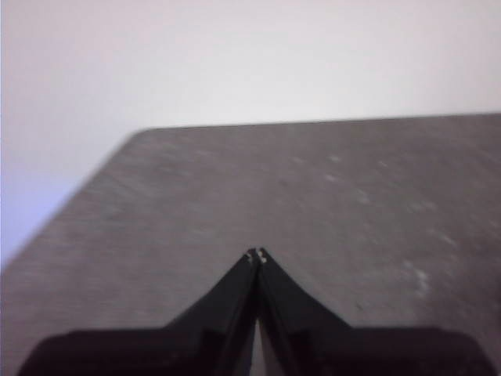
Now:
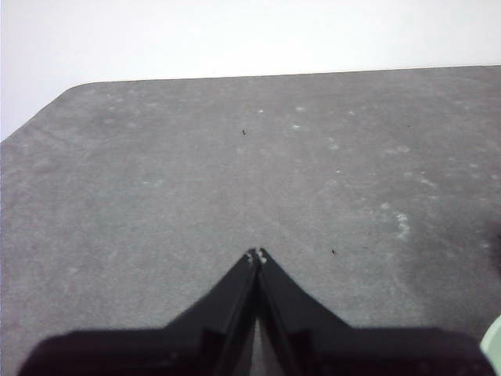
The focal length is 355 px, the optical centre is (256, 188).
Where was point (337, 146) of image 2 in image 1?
[368, 200]
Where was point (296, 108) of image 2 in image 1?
[331, 158]
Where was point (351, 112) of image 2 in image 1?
[383, 163]
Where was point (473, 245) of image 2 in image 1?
[485, 307]
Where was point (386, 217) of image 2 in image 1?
[408, 275]
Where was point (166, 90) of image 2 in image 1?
[214, 137]
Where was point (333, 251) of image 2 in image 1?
[358, 307]
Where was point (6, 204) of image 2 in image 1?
[87, 248]
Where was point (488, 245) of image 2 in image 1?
[499, 306]
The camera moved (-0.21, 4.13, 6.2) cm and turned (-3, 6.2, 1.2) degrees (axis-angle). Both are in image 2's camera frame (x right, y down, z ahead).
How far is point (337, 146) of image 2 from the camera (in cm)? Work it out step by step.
Match in image 1: (368, 200)
Lens distortion: small
Without the rotation = (368, 200) rotated by (3, -6.2, -1.2) degrees = (327, 179)
Shift in y = 179 - 146 = 33 px
Pixels from centre = 179 - 188 = -9 px
Depth = (focal length * move down - pixels from centre * move ahead) / shift = (355 * 4.13 - (-9) * 6.2) / 33 = (1466.15 - (-55.8)) / 33 = 1521.95 / 33 = 46.1 cm
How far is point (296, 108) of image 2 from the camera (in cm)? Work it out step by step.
Match in image 1: (331, 158)
Lens distortion: small
Without the rotation = (331, 158) rotated by (3, -6.2, -1.2) degrees = (291, 139)
Shift in y = 139 - 108 = 31 px
Pixels from centre = 139 - 188 = -49 px
Depth = (focal length * move down - pixels from centre * move ahead) / shift = (355 * 4.13 - (-49) * 6.2) / 31 = (1466.15 - (-303.8)) / 31 = 1769.95 / 31 = 57.1 cm
